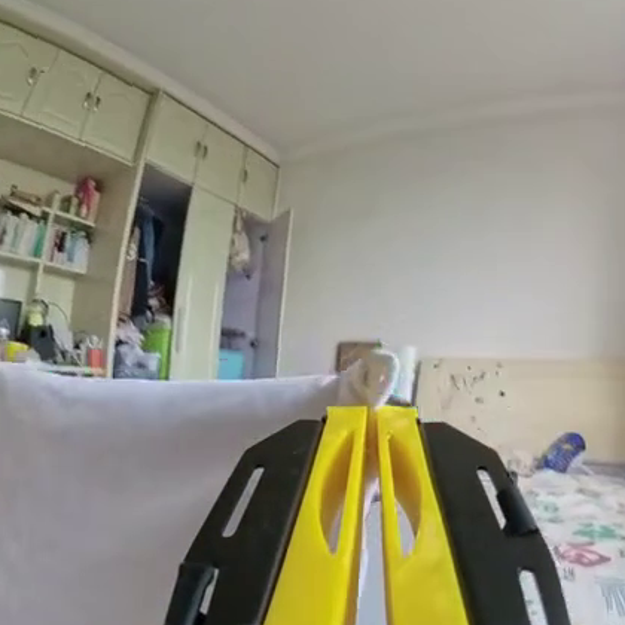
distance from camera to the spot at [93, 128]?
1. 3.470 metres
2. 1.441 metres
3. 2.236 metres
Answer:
1
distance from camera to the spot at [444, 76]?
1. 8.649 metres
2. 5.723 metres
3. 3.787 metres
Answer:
3
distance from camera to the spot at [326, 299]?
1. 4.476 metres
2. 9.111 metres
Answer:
1
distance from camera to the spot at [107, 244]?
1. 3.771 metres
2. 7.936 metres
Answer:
1
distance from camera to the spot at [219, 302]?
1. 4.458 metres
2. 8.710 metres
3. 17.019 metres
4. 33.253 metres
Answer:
1
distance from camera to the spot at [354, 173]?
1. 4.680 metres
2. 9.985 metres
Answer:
1
